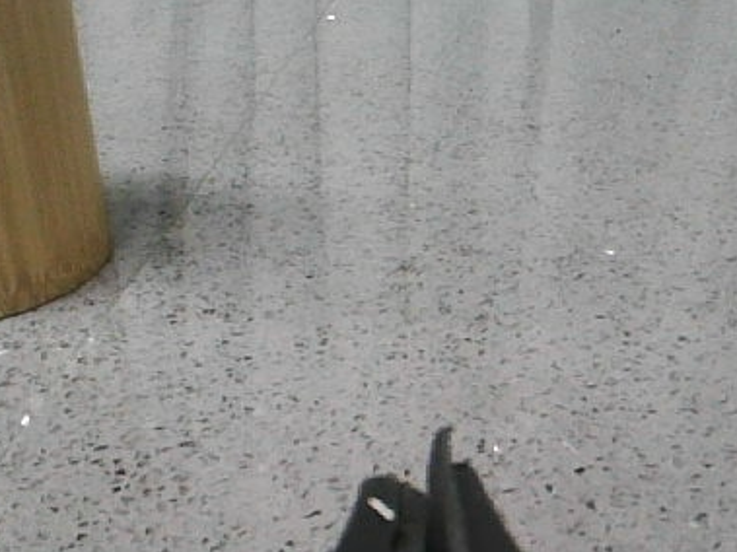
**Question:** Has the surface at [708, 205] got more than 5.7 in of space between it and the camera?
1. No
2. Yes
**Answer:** 2

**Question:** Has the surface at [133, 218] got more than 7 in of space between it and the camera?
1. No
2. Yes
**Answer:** 2

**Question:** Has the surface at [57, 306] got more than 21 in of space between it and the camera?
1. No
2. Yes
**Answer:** 1

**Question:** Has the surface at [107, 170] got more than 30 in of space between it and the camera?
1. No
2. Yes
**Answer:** 1

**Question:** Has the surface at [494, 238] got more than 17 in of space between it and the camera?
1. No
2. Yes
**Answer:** 1

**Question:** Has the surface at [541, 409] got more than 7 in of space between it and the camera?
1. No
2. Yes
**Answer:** 2

